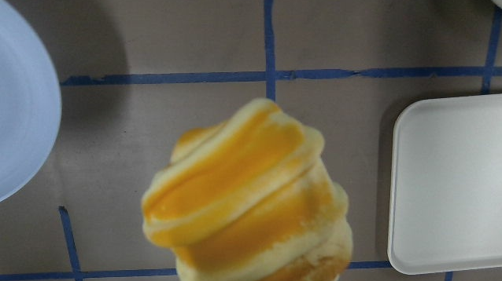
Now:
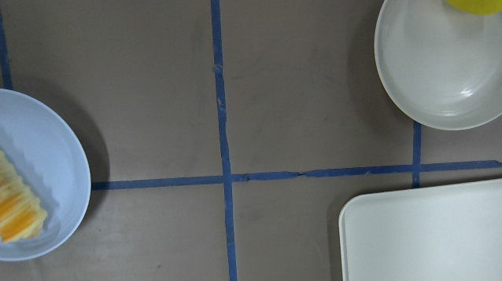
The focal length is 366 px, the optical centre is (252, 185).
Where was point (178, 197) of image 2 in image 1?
[213, 96]
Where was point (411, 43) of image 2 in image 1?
out of view
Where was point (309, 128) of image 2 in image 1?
[371, 15]
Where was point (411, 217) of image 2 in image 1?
[474, 128]
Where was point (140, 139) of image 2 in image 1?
[171, 22]
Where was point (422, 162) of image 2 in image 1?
[495, 63]
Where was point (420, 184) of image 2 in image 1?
[490, 90]
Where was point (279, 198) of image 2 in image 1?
[328, 101]
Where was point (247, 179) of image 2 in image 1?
[294, 77]
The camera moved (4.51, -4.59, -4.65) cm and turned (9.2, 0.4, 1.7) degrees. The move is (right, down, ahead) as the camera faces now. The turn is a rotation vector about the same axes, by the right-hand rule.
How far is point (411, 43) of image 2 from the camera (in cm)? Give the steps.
Match in image 1: out of view, so can't triangulate
Depth ≈ 42.4 cm
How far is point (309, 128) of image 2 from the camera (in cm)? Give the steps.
Match in image 1: (371, 15)
Lens distortion: small
With the camera's turn undone = (371, 15) rotated by (-9.2, -0.4, -1.7) degrees = (357, 79)
Shift in y = 79 - 128 = -49 px
Pixels from centre = 79 - 185 = -106 px
Depth = (focal length · move down - pixels from centre · move ahead) / shift = (366 · (-4.59) - (-106) · (-4.65)) / (-49) = (-1679.94 - 492.9) / (-49) = -2172.84 / (-49) = 44.3 cm
